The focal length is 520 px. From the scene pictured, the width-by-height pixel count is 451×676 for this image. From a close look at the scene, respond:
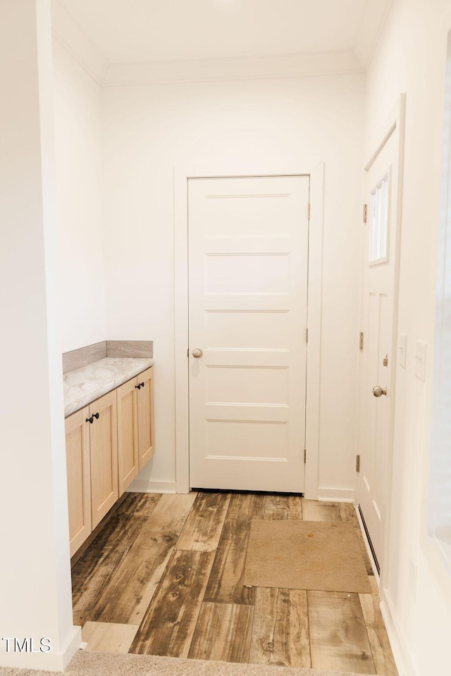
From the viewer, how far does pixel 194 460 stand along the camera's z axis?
11.5 feet

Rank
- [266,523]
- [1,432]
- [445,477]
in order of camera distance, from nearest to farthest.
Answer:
1. [445,477]
2. [1,432]
3. [266,523]

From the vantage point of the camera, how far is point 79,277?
121 inches

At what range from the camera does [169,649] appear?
1944 mm

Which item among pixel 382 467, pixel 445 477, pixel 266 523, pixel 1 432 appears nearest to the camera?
pixel 445 477

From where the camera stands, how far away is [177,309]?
339 cm

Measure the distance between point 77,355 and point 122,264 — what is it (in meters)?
0.74

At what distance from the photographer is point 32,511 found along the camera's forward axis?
5.87 feet

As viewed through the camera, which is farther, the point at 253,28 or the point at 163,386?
the point at 163,386

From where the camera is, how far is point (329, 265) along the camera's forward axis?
10.6 ft

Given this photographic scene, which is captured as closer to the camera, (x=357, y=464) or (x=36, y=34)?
(x=36, y=34)

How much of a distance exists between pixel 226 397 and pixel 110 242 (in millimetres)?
1283

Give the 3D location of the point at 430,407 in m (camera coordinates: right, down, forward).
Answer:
(0.60, 0.20, 1.53)

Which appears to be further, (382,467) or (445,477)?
(382,467)

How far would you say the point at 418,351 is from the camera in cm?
171

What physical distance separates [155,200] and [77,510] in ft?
6.54

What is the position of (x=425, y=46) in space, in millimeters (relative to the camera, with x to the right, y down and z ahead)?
(665, -969, 1719)

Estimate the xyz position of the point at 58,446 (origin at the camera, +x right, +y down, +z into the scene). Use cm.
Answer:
(-59, 38, 182)

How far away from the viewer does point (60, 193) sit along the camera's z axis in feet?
9.31

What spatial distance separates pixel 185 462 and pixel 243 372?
0.73 meters

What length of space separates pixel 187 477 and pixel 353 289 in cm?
165

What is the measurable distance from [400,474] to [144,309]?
2022 millimetres

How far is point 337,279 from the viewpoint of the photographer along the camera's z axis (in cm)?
323
